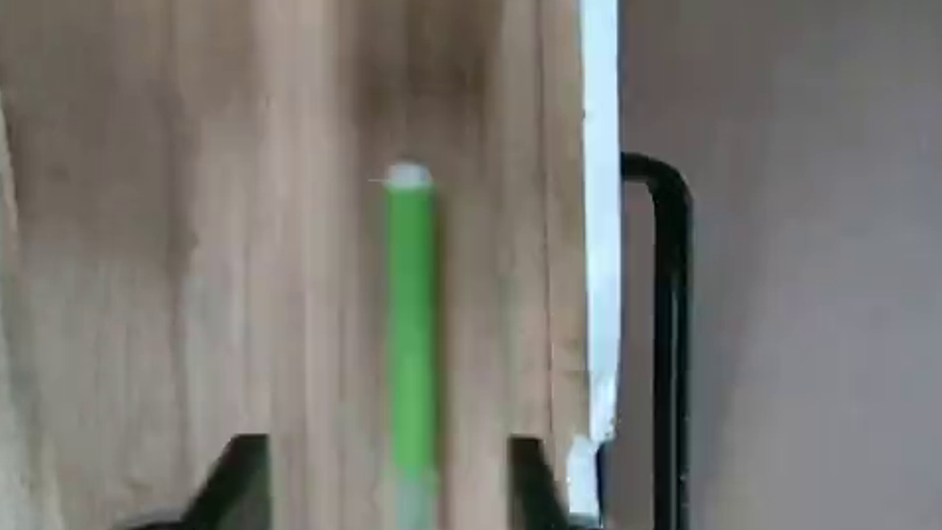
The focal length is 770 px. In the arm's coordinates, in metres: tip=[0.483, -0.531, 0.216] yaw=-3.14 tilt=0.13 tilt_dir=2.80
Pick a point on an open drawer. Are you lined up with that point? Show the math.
Open drawer: at (290, 233)
Spot straight below the gripper: (377, 343)
Offset right in the image ≈ -0.025 m
Offset up in the image ≈ 0.034 m
Image right, in the arm's axes = (cos(yaw), sin(yaw)) = (cos(-3.14), sin(-3.14)) = (-1.000, -0.002)
Image up, in the arm's axes = (-sin(yaw), cos(yaw)) = (0.002, -1.000)
Move = offset right × image right + offset up × image up = -0.025 × (-1.000, -0.002) + 0.034 × (0.002, -1.000) = (0.025, -0.034) m
New position = tip + move = (0.483, -0.531) + (0.025, -0.034) = (0.508, -0.565) m
Distance to move = √(0.025² + (-0.034)²) = 0.042 m
Lined up (within 0.02 m)? 0.042 ≥ 0.02, so no
